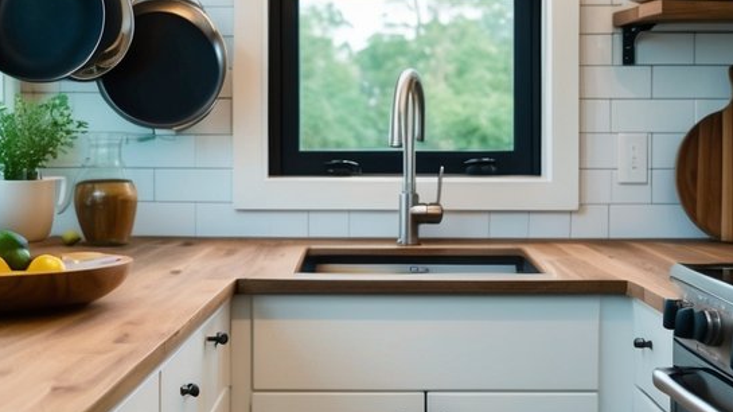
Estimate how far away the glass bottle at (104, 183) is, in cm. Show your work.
Endpoints: (108, 132), (108, 247)
True span ≈ 28.6 cm
Span in the image = 247 - 132 = 115 px
Focal length ≈ 1130 px
Distance from the camera = focal length × true span / span in the image = 1130 × 28.6 / 115 = 281.0 cm
